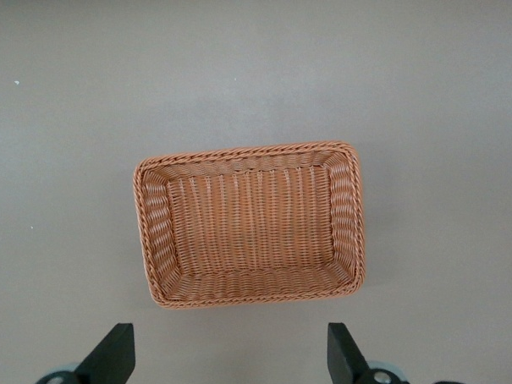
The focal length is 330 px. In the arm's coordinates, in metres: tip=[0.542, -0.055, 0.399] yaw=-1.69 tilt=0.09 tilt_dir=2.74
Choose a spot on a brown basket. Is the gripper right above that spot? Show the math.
Brown basket: pixel (243, 224)
Going straight down, the gripper lands at: (251, 204)
Offset right in the image ~ -0.015 m
Offset up in the image ~ -0.035 m
Image right, in the arm's axes = (cos(yaw), sin(yaw)) = (cos(-1.69), sin(-1.69)) = (-0.119, -0.993)
Image up, in the arm's axes = (-sin(yaw), cos(yaw)) = (0.993, -0.119)
Move = offset right * image right + offset up * image up = -0.015 * (-0.119, -0.993) + (-0.035) * (0.993, -0.119) = (-0.033, 0.019) m
Target = tip + move = (0.542, -0.055) + (-0.033, 0.019) = (0.509, -0.036) m
Length of the move = sqrt((-0.033)**2 + 0.019**2) = 0.038 m
Lined up (within 0.02 m)? 0.038 >= 0.02, so no
